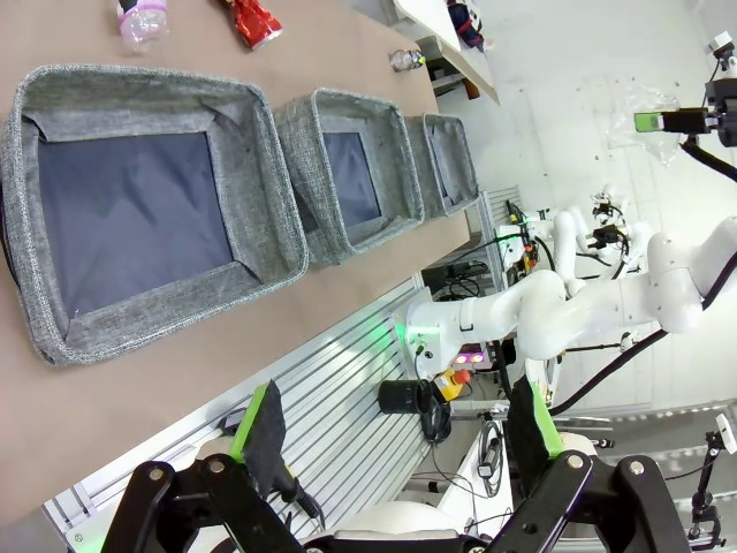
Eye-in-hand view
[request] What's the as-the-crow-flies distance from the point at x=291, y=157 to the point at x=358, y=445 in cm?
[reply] about 62.0 cm
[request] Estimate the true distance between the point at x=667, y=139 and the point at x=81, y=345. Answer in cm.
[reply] about 67.1 cm
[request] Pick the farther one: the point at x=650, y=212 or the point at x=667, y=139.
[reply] the point at x=650, y=212
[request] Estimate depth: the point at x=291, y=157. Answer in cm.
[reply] about 49.6 cm
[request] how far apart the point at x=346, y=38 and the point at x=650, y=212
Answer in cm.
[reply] about 328.5 cm
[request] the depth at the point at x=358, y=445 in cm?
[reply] about 85.3 cm
